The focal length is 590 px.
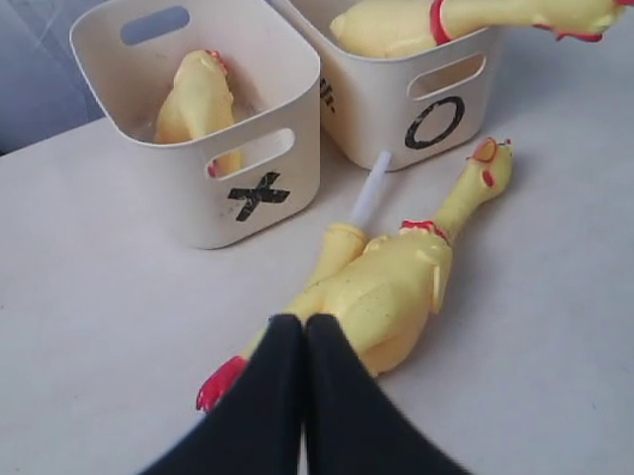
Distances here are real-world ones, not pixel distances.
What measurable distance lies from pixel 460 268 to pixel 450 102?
0.508ft

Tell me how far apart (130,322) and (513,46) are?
54.5cm

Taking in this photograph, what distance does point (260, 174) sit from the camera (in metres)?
0.493

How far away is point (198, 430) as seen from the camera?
0.077 m

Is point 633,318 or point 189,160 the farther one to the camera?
point 633,318

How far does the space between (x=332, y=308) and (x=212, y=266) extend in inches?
6.46

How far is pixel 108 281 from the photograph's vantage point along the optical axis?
0.536 m

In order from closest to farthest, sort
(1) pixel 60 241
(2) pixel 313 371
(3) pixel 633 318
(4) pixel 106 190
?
(2) pixel 313 371, (3) pixel 633 318, (1) pixel 60 241, (4) pixel 106 190

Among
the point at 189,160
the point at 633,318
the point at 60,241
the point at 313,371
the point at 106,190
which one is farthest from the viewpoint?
the point at 106,190

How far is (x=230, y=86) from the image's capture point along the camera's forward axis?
67.0cm

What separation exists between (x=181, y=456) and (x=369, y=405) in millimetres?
27

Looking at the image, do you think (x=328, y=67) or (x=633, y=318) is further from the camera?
(x=328, y=67)

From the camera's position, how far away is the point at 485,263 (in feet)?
1.717

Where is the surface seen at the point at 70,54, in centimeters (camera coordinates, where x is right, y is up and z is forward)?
(-32.9, 24.5, 76.8)

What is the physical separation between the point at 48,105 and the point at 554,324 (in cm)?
71.4

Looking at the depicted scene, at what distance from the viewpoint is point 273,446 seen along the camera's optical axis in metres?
0.073

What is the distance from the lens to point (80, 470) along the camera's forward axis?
0.434 metres

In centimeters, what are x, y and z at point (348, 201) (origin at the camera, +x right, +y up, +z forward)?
(3.1, 3.5, 57.9)

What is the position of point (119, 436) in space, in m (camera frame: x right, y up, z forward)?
(-0.147, -0.147, 0.448)

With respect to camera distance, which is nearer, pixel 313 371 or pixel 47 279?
pixel 313 371

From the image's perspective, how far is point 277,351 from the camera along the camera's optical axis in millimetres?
99

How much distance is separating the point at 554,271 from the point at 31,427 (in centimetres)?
43.8

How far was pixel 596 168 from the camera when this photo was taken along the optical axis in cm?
58.6
